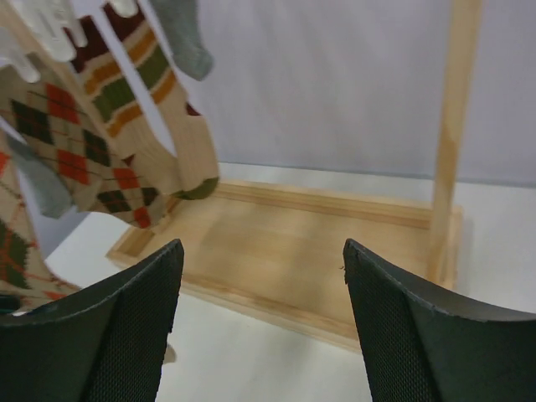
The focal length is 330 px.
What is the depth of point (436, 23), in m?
0.445
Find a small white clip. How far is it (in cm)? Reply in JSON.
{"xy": [23, 66], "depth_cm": 30.8}
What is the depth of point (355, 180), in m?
0.653
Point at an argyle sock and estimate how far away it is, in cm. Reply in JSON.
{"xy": [42, 110], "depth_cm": 33.7}
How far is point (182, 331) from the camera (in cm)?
51.4
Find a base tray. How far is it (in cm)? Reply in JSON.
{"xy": [263, 244], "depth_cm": 58.9}
